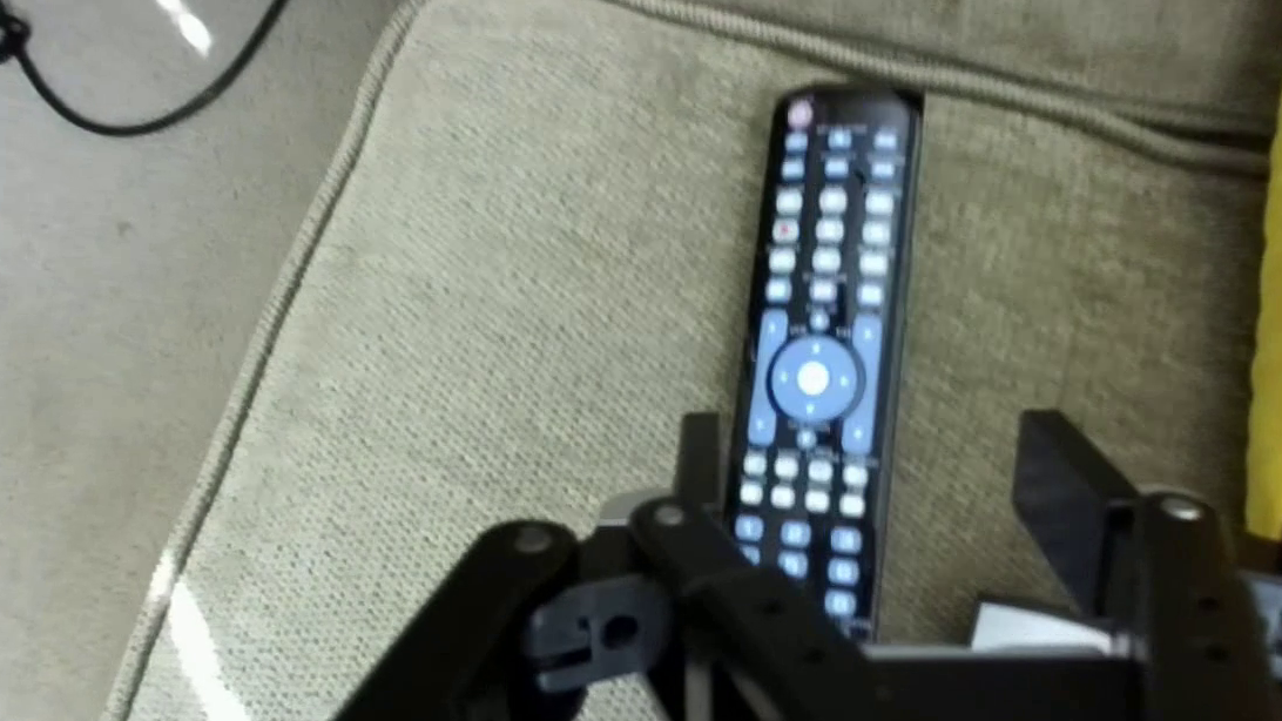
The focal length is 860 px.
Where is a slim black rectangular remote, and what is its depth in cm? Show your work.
Pixel: (824, 362)
Edge pixels: (745, 350), (898, 367)
Size in pixels = √((898 − 745)² + (367 − 350)²) = 154 px
Real size ≈ 4.7 cm
Depth = focal length × real size / size in pixels = 860 × 4.7 / 154 = 26.2 cm
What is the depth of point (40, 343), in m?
0.853
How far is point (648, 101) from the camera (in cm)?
30.3
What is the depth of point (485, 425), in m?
0.287
